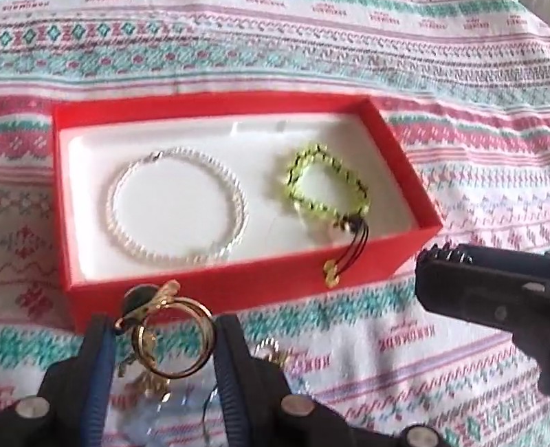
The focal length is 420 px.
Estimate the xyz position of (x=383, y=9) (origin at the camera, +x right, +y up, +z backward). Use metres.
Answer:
(0.134, 0.232, -0.423)

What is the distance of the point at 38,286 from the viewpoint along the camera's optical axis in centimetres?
17.4

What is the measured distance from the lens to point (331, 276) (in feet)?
0.631

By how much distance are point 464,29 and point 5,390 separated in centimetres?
56.4

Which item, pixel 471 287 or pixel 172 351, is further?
pixel 172 351

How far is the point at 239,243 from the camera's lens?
7.59 inches

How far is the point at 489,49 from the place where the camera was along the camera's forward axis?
45.2 cm

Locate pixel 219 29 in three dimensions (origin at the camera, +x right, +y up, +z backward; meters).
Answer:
(-0.039, 0.159, -0.321)

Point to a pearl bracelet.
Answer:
(177, 214)

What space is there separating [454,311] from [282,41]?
0.275m

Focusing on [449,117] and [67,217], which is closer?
[67,217]

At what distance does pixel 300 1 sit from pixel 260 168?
0.839ft

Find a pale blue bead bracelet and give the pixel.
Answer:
(159, 428)

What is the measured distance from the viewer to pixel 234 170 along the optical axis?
0.696ft

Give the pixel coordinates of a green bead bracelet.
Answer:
(324,188)

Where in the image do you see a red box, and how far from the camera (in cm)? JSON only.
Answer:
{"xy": [248, 281], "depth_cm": 17.8}

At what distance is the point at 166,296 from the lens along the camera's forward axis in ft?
0.400

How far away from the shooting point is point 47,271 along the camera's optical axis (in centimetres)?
18.1

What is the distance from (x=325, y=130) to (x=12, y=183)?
7.13 inches

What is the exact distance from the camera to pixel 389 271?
24.2 centimetres

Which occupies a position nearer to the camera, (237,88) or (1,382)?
(1,382)
